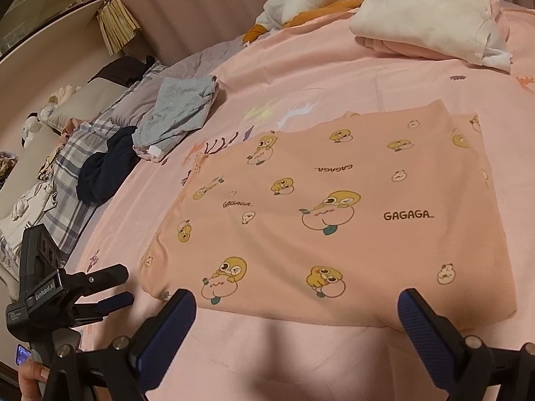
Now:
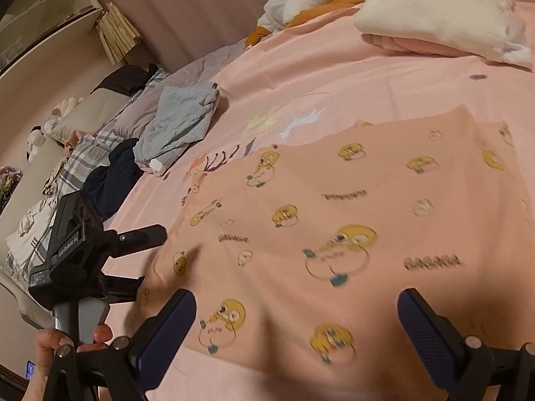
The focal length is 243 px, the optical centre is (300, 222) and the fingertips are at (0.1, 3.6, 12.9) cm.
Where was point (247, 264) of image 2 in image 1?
[250, 222]
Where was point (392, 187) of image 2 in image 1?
[374, 162]
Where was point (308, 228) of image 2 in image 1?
[303, 194]
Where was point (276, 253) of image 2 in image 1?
[276, 212]
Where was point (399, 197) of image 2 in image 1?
[380, 169]
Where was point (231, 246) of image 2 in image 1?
[234, 210]
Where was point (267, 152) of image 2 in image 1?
[266, 136]
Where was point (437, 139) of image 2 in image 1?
[415, 126]
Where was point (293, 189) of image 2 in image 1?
[290, 165]
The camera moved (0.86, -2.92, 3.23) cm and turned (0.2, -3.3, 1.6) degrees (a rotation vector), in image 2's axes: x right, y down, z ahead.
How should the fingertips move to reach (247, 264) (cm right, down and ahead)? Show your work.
In image 1: (250, 222)
Lens distortion: small
Corrected for the turn = (250, 222) rotated by (-0.2, 3.3, -1.6) degrees = (264, 224)
Shift in y = 224 - 264 = -40 px
Pixels from centre = 224 - 222 = 2 px
Depth = (focal length * move down - pixels from centre * move ahead) / shift = (243 * (-2.92) - 2 * 3.23) / (-40) = (-709.56 - 6.46) / (-40) = -716.02 / (-40) = 17.9 cm
Right of the camera = (x - centre x) * depth / focal length = (247 - 300) * 17.9 / 243 = -3.9 cm
Down from the camera = (y - centre y) * depth / focal length = (264 - 222) * 17.9 / 243 = 3.1 cm
Offset = (right, down, depth) - fingertips = (-3.9, 3.1, 17.9) - (0.1, 3.6, 12.9) = (-4.0, -0.5, 5.0) cm
Between the fingers? no
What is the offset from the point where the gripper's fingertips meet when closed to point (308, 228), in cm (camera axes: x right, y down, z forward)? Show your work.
In image 1: (303, 194)
Lens distortion: small
Corrected for the turn = (303, 194) rotated by (-0.2, 3.3, -1.6) degrees = (316, 195)
Shift in y = 195 - 228 = -33 px
Pixels from centre = 195 - 222 = -27 px
Depth = (focal length * move down - pixels from centre * move ahead) / shift = (243 * (-2.92) - (-27) * 3.23) / (-33) = (-709.56 - (-87.21)) / (-33) = -622.35 / (-33) = 18.9 cm
Right of the camera = (x - centre x) * depth / focal length = (308 - 300) * 18.9 / 243 = 0.6 cm
Down from the camera = (y - centre y) * depth / focal length = (228 - 222) * 18.9 / 243 = 0.5 cm
Offset = (right, down, depth) - fingertips = (0.6, 0.5, 18.9) - (0.1, 3.6, 12.9) = (0.5, -3.1, 6.0) cm
Between the fingers? no
